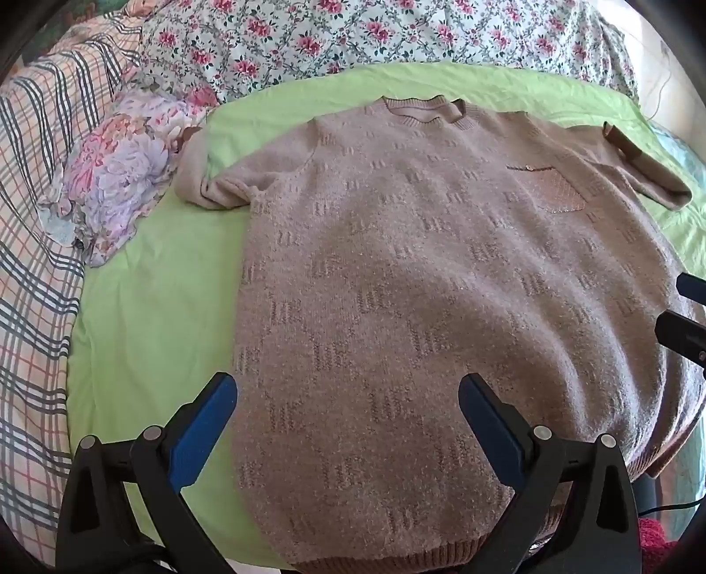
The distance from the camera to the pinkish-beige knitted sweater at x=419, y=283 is 0.18 m.
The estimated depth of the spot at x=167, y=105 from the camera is 0.37 m.
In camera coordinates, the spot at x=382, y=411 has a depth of 0.15 m.
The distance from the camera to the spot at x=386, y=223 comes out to 0.22 m.
